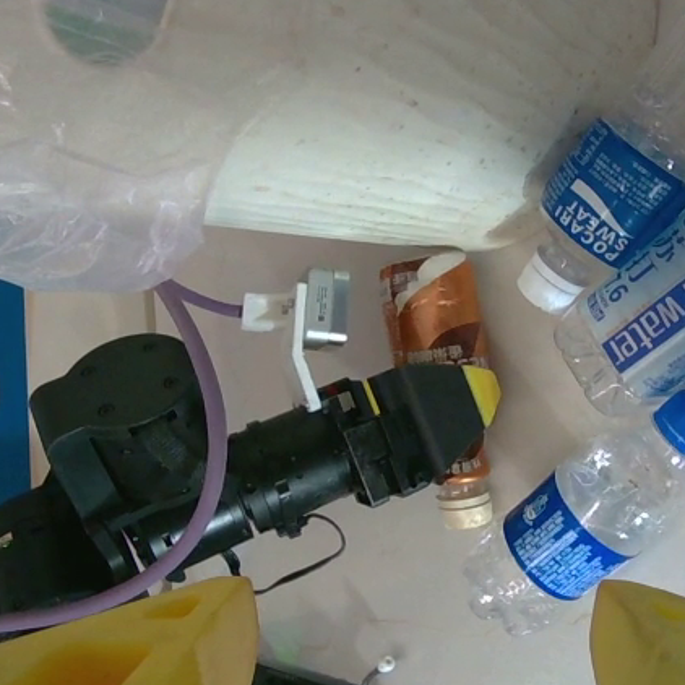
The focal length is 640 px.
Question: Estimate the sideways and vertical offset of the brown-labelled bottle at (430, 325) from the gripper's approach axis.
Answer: You'd move 5 mm right and 60 mm down.

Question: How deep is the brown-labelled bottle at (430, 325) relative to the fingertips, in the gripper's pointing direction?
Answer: Around 264 mm forward.

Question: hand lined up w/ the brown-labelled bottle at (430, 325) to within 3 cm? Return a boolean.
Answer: false

